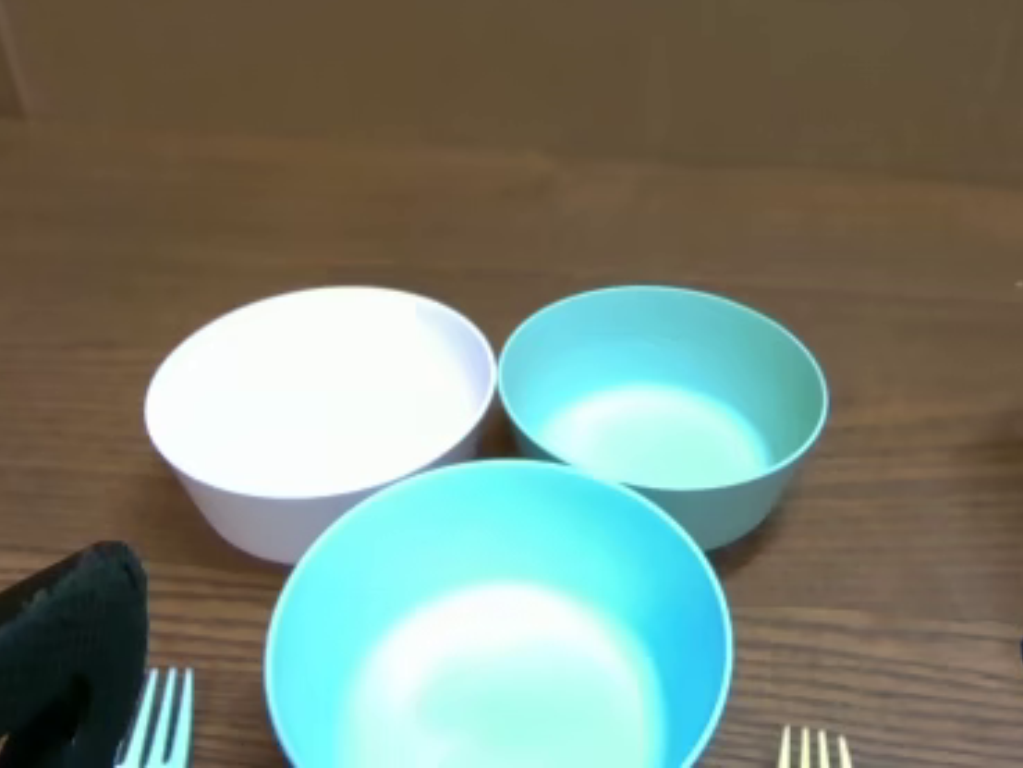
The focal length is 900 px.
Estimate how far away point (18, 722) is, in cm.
7.4
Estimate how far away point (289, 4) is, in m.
0.585
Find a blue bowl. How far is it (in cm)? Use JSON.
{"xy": [497, 639], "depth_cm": 27.7}
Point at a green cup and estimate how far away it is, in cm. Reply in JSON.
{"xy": [663, 389], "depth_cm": 38.6}
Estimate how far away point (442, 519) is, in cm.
27.9
